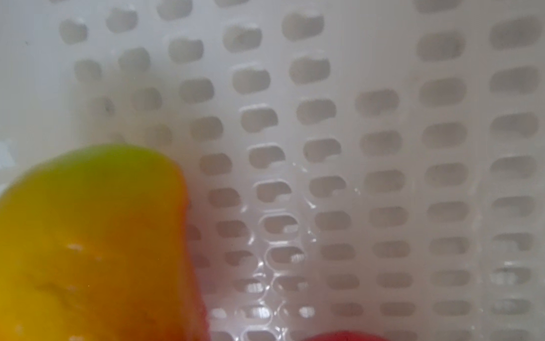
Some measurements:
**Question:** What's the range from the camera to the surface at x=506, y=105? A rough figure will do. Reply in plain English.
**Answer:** Its depth is about 3 inches.

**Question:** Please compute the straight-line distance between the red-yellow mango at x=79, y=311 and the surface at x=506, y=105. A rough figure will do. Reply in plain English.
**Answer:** I'd say 4 inches.

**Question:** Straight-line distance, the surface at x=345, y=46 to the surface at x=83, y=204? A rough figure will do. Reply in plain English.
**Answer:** About 3 inches, straight-line.

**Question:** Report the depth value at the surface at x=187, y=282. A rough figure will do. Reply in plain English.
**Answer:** 4 inches or so.

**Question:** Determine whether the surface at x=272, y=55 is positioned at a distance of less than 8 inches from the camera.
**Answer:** yes

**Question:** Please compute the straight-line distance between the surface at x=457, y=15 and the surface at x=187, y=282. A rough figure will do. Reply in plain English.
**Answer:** Approximately 4 inches.

